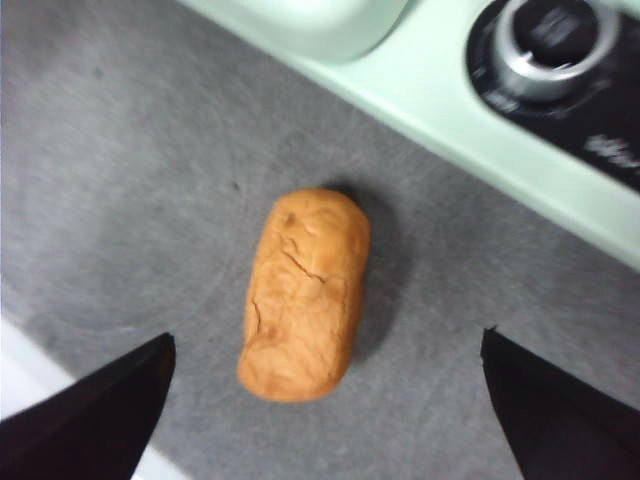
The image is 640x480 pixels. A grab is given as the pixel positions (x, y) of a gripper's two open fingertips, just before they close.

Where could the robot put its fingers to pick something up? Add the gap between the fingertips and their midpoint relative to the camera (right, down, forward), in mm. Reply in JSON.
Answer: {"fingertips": [[248, 278], [389, 303]], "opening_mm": 67, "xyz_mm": [-5, 24, 207]}

